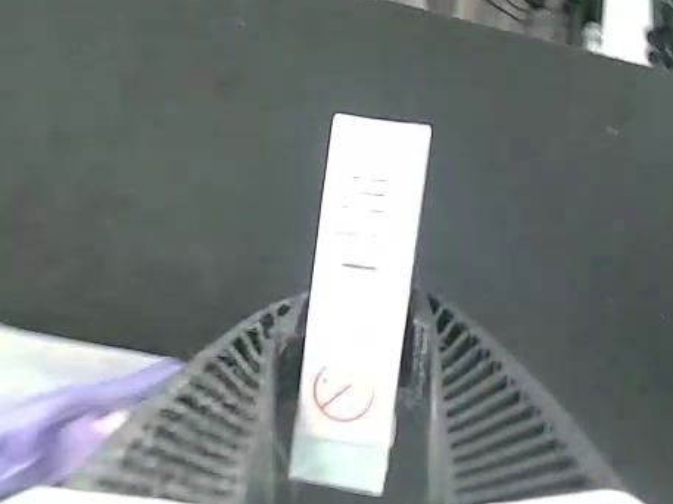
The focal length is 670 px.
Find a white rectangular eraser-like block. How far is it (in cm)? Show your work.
Position in the image: (373, 210)
Endpoints: (336, 487), (382, 120)
Apparent span = √((382 - 336)² + (487 - 120)²) = 370 px
Actual span ≈ 6.6 cm
Depth = focal length · actual span / apparent span = 670 · 6.6 / 370 = 12.0 cm
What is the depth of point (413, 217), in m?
0.121
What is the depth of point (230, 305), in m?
0.338
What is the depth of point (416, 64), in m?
0.390
